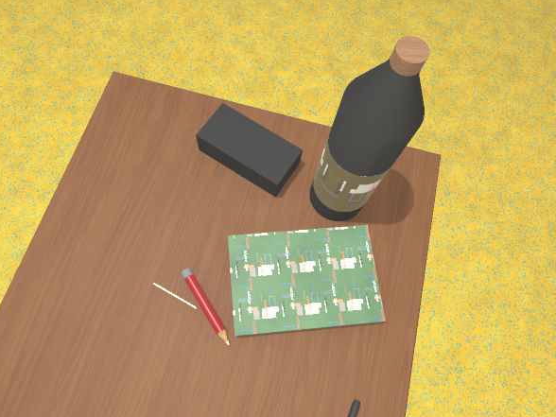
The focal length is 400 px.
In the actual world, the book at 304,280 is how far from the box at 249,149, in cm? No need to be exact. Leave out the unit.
21
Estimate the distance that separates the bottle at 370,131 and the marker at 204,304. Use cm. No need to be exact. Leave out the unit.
32
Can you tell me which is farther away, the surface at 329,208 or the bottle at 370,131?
surface at 329,208
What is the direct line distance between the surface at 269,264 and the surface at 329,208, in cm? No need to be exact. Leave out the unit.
12
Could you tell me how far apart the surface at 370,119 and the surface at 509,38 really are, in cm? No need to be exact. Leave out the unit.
159
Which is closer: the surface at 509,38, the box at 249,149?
box at 249,149
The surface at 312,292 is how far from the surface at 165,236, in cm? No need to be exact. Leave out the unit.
23
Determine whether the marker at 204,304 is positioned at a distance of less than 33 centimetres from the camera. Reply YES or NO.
NO
